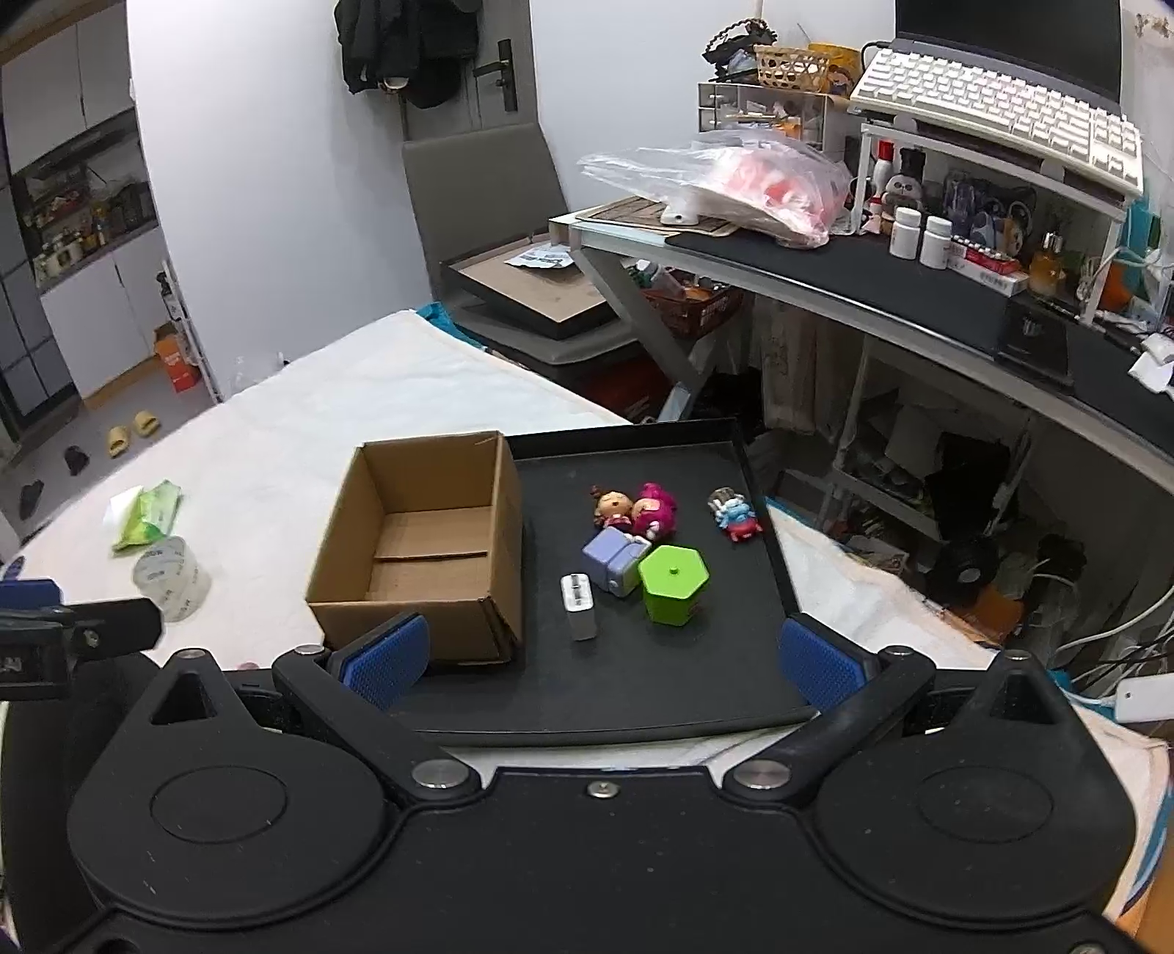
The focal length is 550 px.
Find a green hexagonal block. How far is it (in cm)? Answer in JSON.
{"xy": [674, 574], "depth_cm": 43.6}
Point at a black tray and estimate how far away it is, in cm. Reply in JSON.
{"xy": [646, 680], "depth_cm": 41.6}
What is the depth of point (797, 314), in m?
0.765
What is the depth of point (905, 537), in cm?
84.7
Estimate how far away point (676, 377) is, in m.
0.945
